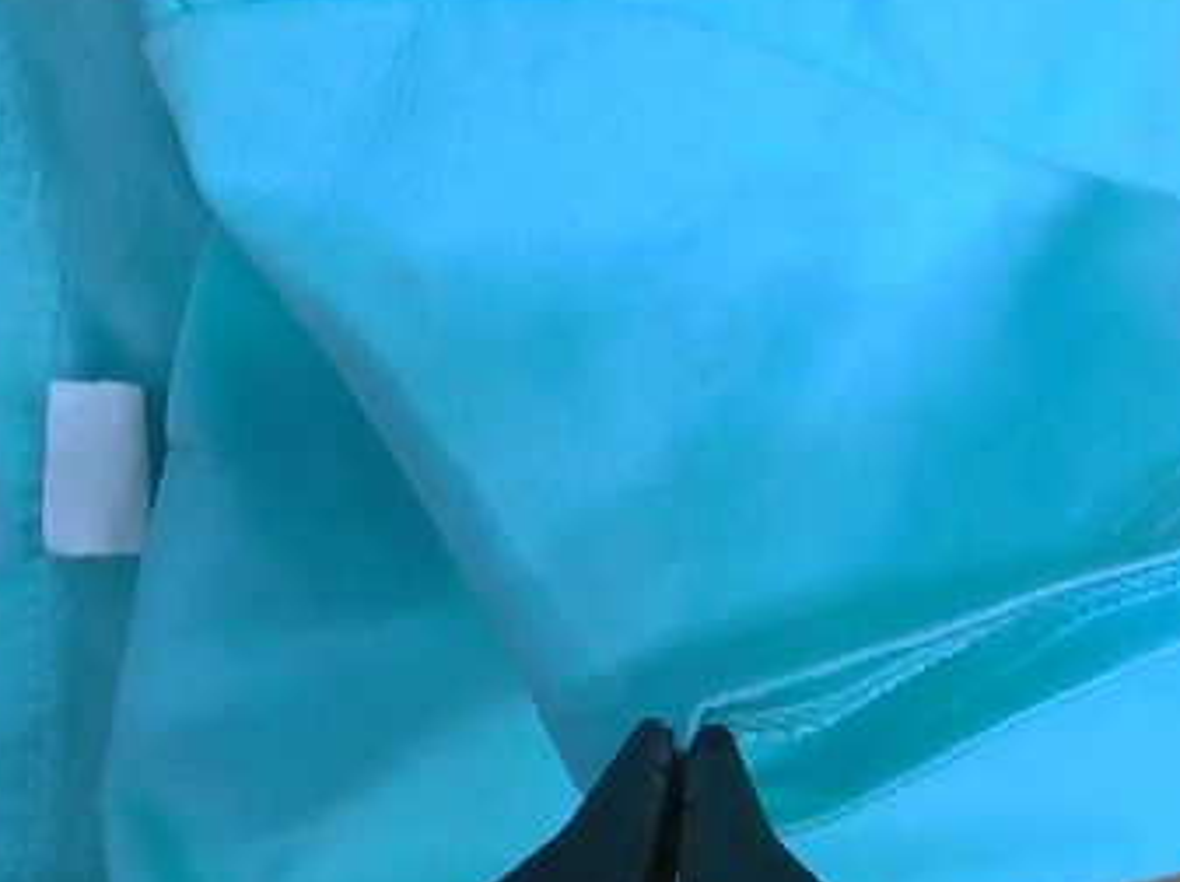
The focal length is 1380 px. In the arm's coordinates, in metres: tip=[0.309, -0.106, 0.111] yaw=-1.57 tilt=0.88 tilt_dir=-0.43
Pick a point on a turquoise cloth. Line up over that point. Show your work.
Turquoise cloth: pixel (835, 239)
Where the gripper would land: (582, 705)
Gap right in the image ~ 0.060 m
Gap up in the image ~ 0.067 m
Image right, in the arm's axes = (cos(yaw), sin(yaw)) = (cos(-1.57), sin(-1.57)) = (0.001, -1.000)
Image up, in the arm's axes = (-sin(yaw), cos(yaw)) = (1.000, 0.001)
Move = gap right * image right + gap up * image up = 0.060 * (0.001, -1.000) + 0.067 * (1.000, 0.001) = (0.067, -0.060) m
Goal = tip + move = (0.309, -0.106) + (0.067, -0.060) = (0.376, -0.166) m
Distance to move = sqrt(0.067**2 + (-0.060)**2) = 0.090 m
Already lined up (within 0.02 m)? 0.090 >= 0.02, so no
